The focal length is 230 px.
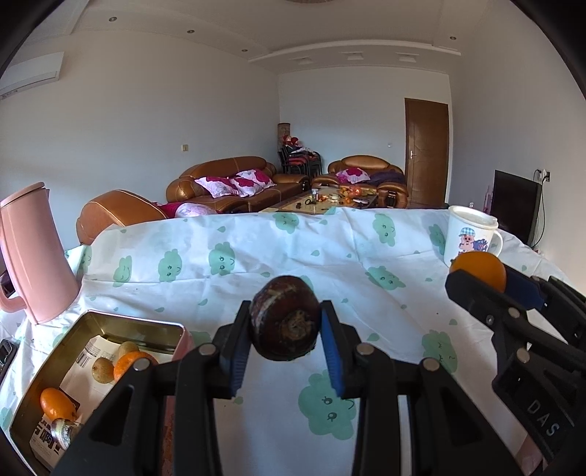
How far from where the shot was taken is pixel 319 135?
13.122 ft

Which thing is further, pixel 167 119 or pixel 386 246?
pixel 167 119

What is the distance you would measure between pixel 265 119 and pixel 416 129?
288.0 cm

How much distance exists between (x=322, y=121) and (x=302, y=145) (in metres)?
0.654

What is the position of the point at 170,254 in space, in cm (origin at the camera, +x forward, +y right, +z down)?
(34.1, -19.6, 0.7)

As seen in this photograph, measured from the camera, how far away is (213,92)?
2587mm

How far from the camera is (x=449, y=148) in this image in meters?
3.057

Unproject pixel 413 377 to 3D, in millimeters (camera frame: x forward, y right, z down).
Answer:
(61, 45, 45)

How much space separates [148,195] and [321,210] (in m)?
1.929

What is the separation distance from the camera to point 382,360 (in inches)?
2.71

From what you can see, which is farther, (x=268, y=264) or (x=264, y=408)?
(x=268, y=264)

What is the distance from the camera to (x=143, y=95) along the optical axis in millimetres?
1695

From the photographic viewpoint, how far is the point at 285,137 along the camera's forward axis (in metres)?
4.080

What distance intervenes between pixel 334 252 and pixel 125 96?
8.976 ft

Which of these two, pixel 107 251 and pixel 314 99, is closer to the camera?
pixel 107 251

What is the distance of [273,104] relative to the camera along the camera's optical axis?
3869 mm

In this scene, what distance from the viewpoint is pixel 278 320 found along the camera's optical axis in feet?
0.321

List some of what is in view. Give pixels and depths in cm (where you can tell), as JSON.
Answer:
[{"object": "dark brown fruit", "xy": [285, 322], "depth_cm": 9.8}, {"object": "pink kettle", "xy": [33, 256]}, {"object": "cloud-print cloth", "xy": [256, 249], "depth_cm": 35.5}, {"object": "open tin", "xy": [154, 324], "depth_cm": 16.9}]
